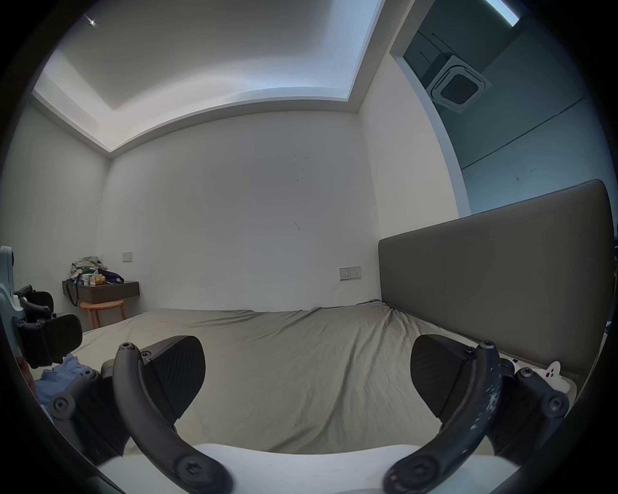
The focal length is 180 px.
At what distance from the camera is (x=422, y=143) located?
77.7 cm

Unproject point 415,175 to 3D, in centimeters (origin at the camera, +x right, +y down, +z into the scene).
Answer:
(62.9, -42.8, 91.2)

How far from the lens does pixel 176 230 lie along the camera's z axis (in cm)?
133.7

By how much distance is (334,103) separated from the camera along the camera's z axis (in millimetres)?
1433

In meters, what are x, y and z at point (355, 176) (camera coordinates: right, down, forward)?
(0.406, -0.621, 1.483)

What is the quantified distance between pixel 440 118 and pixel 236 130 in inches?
66.15

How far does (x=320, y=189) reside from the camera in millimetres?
1452

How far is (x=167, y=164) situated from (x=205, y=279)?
1.252 meters

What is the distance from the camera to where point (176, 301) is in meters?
1.294

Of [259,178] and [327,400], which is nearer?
[327,400]

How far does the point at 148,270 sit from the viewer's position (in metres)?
1.285

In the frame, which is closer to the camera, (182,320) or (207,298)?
(182,320)

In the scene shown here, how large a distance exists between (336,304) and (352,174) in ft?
3.607

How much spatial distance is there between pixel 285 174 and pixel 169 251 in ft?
4.064

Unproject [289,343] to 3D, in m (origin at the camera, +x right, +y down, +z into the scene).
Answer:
(-0.091, 0.450, 0.778)

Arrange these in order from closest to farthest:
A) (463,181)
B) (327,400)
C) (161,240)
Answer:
(327,400) < (463,181) < (161,240)

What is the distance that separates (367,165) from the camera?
1499 mm

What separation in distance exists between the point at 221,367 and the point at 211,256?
1.009 metres

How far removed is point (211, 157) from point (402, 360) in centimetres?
196.7

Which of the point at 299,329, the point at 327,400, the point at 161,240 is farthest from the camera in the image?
the point at 161,240

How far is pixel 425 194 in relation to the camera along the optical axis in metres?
0.852

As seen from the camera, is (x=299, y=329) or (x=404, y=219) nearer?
(x=299, y=329)

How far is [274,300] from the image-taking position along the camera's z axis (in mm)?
1361
